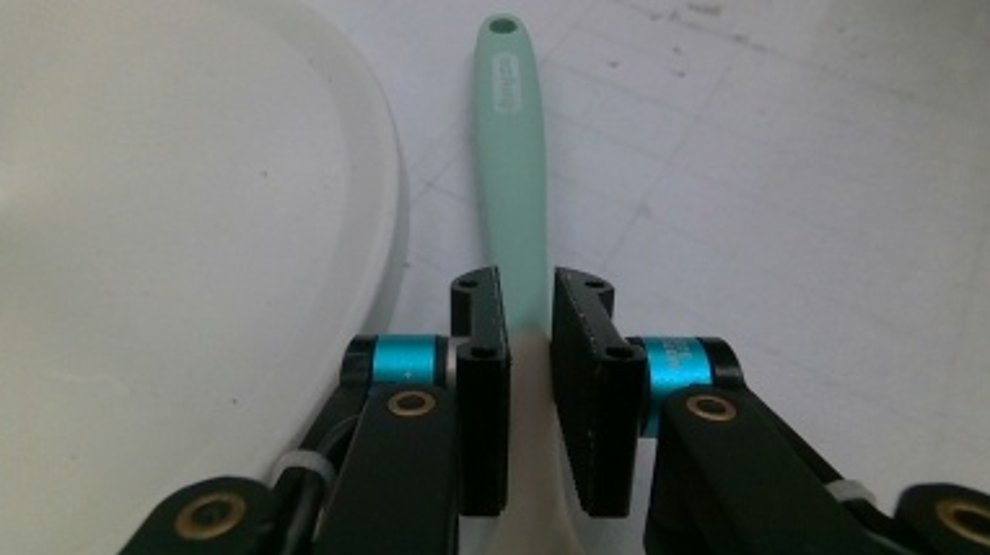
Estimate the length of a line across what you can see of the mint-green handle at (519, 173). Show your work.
Physical size ≈ 1.6 cm
Opposite edges: (476, 175), (546, 172)
Size in the image = √((546 − 476)² + (175 − 172)²) = 70 px
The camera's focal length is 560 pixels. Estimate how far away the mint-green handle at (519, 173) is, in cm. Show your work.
Depth = focal length × physical size / size in the image = 560 × 1.6 / 70 = 12.8 cm
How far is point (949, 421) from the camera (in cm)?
11.0
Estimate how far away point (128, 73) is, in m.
0.153
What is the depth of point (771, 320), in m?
0.123
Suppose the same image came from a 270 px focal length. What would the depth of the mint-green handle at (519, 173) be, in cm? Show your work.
Depth = focal length × physical size / size in the image = 270 × 1.6 / 70 = 6.2 cm
